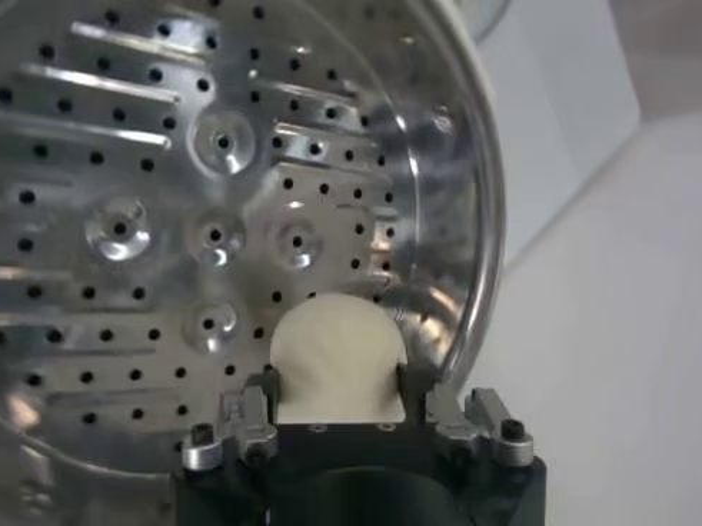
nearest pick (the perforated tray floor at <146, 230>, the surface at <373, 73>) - The perforated tray floor at <146, 230>.
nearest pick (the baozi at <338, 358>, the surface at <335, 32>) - The baozi at <338, 358>.
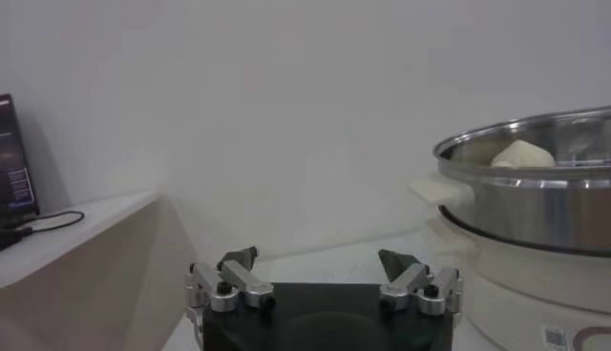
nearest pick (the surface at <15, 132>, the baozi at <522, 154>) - The baozi at <522, 154>.
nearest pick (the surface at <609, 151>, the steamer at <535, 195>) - The steamer at <535, 195>.
